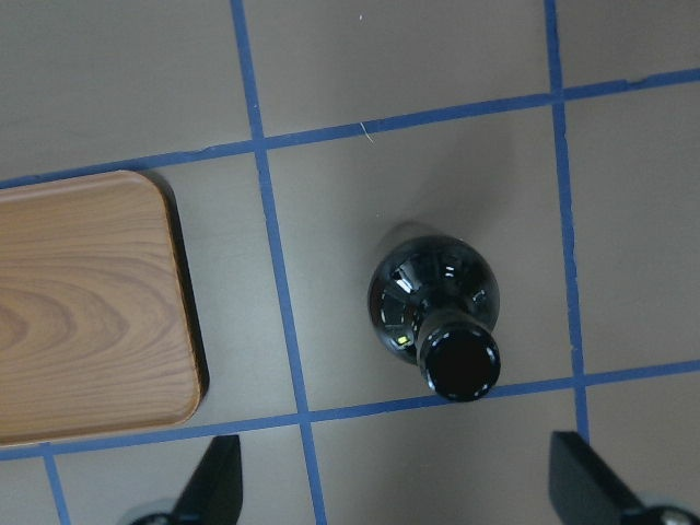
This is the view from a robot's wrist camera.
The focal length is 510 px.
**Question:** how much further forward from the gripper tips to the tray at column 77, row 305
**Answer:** 10.5 in

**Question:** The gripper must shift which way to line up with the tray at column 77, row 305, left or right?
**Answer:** left

